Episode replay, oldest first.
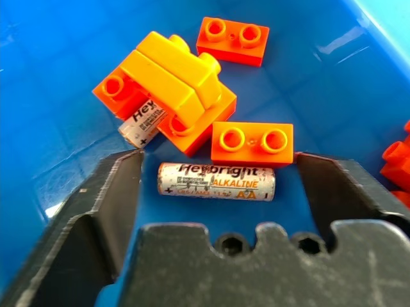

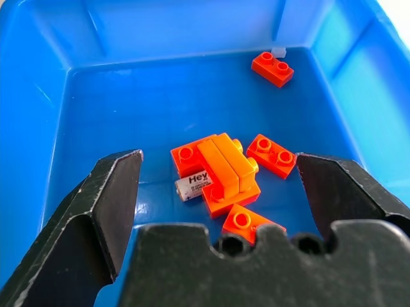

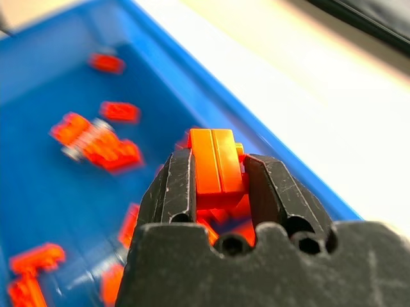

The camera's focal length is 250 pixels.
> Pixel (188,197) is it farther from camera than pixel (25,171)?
No
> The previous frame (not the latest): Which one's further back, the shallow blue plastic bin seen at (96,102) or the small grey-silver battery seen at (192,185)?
The shallow blue plastic bin
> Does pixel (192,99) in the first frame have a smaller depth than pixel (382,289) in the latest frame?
No
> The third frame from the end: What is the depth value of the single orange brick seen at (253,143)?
Approximately 9.7cm
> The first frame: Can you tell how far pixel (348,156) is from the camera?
Approximately 10.8cm
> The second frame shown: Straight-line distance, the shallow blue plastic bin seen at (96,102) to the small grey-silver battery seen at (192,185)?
Approximately 11.1cm
